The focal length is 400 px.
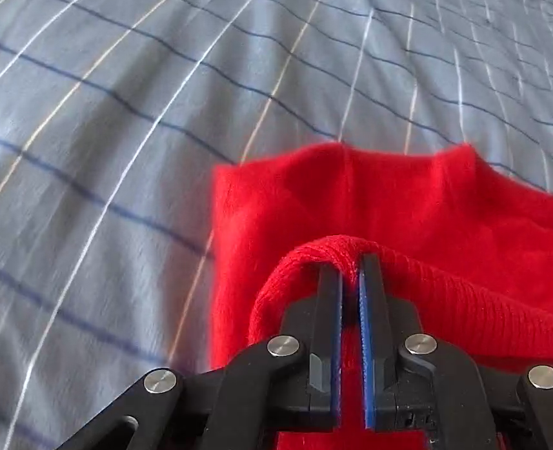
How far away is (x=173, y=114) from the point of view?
7.52 inches

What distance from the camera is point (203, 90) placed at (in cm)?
20.5

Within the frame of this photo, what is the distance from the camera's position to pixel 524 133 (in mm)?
300

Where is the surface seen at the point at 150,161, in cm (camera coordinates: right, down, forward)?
(-5.9, -2.7, 17.6)

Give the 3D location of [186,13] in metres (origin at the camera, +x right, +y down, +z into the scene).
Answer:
(-0.064, -0.133, 0.229)

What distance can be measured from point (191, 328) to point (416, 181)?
5.99 inches

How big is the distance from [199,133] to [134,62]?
5.8 centimetres

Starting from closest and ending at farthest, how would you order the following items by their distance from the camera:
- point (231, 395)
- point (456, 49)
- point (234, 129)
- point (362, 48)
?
point (231, 395) → point (234, 129) → point (362, 48) → point (456, 49)

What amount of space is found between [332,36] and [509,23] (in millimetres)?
390

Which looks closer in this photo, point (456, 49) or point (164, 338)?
point (164, 338)

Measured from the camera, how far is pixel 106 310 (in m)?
0.14

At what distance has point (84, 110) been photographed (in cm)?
17.1

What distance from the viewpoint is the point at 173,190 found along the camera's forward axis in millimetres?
174

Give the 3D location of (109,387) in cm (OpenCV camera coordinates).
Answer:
(-6.3, 6.1, 13.0)

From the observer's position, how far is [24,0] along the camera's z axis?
187 millimetres

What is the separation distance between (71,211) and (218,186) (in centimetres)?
6.6

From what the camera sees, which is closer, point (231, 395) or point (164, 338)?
point (231, 395)

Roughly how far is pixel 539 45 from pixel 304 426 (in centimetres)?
65.8

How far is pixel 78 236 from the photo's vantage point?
0.491 feet

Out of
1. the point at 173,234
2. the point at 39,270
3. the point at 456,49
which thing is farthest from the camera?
the point at 456,49

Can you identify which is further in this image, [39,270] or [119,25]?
[119,25]

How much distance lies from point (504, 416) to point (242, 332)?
93mm

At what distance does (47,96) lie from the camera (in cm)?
16.8
